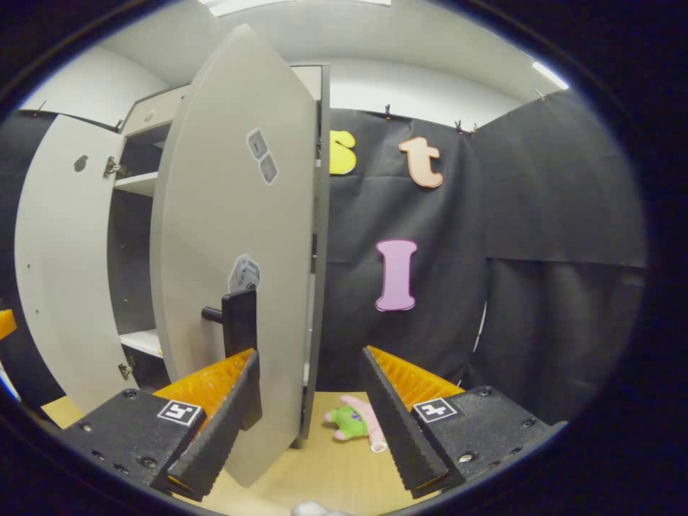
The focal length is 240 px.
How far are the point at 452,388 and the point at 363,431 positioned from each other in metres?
0.636

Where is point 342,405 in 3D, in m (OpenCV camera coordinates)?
(0.023, 0.613, 0.685)

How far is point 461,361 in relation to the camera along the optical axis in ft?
3.057

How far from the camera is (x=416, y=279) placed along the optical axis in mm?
891

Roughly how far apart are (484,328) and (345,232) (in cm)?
83.2

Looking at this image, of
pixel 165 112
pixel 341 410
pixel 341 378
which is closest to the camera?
pixel 165 112

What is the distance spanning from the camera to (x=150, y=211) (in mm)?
483

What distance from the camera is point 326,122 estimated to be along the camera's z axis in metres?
0.329

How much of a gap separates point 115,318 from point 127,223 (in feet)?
0.954

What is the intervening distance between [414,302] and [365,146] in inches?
30.11

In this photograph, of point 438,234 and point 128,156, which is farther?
point 438,234

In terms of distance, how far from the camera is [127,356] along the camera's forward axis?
34.0 centimetres

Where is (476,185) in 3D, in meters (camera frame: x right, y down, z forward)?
(0.650, -0.383, 0.914)

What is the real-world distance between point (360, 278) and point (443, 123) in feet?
3.351

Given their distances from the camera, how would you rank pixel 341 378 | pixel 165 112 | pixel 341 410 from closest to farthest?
pixel 165 112 → pixel 341 410 → pixel 341 378

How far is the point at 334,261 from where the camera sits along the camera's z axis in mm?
858

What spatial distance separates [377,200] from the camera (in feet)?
2.882

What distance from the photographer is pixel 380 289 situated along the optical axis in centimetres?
87.8

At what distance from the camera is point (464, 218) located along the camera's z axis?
35.79 inches

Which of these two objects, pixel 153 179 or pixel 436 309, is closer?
pixel 153 179

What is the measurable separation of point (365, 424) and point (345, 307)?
1.636 ft

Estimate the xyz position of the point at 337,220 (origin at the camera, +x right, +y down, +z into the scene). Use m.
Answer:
(-0.020, -0.162, 0.863)
